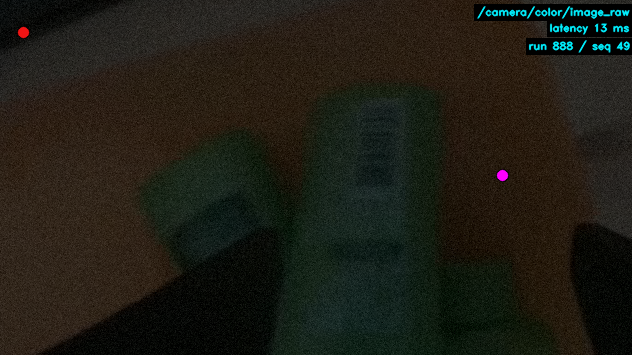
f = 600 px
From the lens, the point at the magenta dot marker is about 0.168 m away.
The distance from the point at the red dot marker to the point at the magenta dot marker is 0.164 m.
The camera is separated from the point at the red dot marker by 0.207 m.
